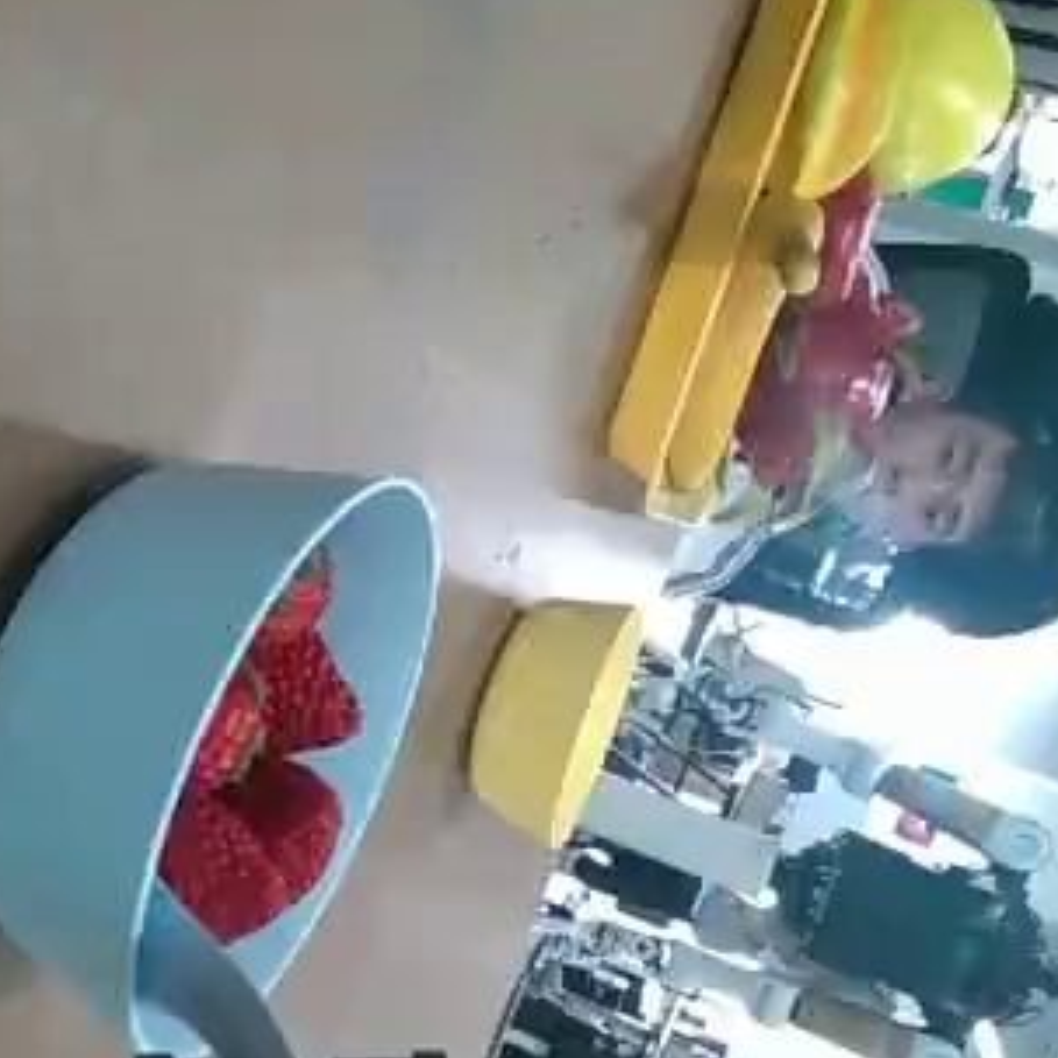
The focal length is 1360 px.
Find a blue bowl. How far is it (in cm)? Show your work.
Position in the image: (130, 630)
Endpoints: (69, 980), (300, 471)
Size in the image = √((300 − 69)² + (980 − 471)²) = 559 px
Real size ≈ 9.4 cm
Distance = focal length × real size / size in the image = 1360 × 9.4 / 559 = 22.9 cm
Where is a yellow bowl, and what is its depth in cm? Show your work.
Position in the image: (549, 714)
Endpoints: (510, 821), (589, 604)
Size in the image = √((589 − 510)² + (821 − 604)²) = 231 px
Real size ≈ 10.2 cm
Distance = focal length × real size / size in the image = 1360 × 10.2 / 231 = 60.1 cm
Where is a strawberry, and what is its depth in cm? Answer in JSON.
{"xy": [309, 707], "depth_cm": 28.1}
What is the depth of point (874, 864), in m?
2.40
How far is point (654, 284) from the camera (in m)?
0.62
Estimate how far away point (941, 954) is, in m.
2.32
